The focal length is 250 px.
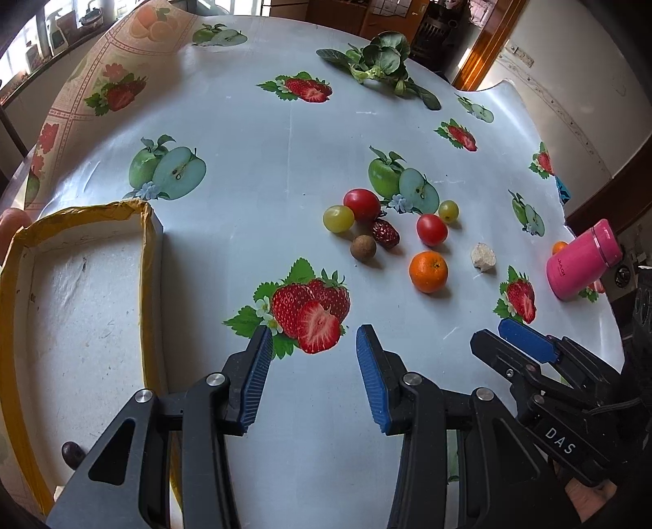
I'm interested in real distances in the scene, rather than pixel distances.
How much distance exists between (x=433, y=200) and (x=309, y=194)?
142mm

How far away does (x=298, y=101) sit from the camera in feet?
0.805

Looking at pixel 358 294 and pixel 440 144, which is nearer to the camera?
pixel 358 294

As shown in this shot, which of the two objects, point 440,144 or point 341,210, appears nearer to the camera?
point 341,210

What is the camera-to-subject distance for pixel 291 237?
0.679 feet

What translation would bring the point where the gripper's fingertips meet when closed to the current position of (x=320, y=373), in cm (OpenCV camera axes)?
(0.5, 4.1, 3.8)

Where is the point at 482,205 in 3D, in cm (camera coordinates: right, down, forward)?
(22.2, -8.1, 27.0)

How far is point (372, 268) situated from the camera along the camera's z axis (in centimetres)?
21.0

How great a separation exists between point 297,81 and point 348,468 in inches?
15.85

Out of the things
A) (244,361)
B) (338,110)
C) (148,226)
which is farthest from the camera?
(338,110)

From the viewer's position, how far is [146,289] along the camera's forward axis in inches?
5.32

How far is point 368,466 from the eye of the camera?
0.455 feet

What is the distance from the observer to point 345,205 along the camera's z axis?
8.30 inches

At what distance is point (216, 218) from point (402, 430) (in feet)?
0.653

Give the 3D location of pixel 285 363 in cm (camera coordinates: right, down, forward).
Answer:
(-2.0, 6.8, 16.7)

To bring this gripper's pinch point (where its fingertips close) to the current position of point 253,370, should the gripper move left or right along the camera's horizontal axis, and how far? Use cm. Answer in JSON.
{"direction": "left", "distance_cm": 2.2}

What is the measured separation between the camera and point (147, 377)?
0.109 meters

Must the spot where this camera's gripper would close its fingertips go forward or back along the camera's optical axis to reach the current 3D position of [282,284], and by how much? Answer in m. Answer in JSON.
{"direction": "forward", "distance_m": 0.060}

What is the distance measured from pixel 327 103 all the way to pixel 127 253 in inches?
10.49

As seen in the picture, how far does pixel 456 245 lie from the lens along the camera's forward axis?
9.34 inches

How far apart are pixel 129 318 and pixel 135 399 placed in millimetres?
122

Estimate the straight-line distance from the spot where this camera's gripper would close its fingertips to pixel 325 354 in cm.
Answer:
5.3

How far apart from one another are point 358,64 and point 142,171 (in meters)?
0.347

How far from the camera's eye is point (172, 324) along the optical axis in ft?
0.532

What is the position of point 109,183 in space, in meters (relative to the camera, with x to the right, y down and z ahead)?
(-0.215, -0.088, 0.188)

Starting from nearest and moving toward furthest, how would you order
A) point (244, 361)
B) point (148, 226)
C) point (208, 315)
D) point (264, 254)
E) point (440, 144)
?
point (244, 361), point (148, 226), point (208, 315), point (264, 254), point (440, 144)

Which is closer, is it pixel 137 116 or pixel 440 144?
pixel 137 116
